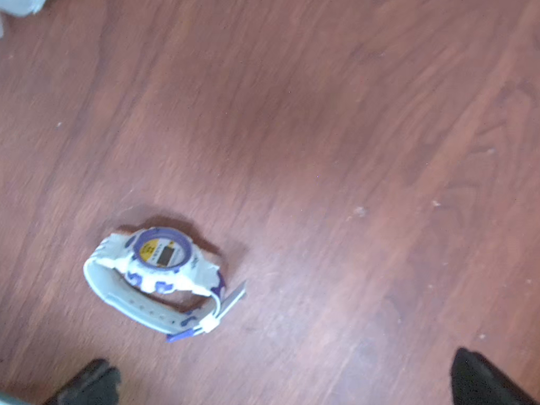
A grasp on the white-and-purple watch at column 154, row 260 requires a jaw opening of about 6.5 cm.
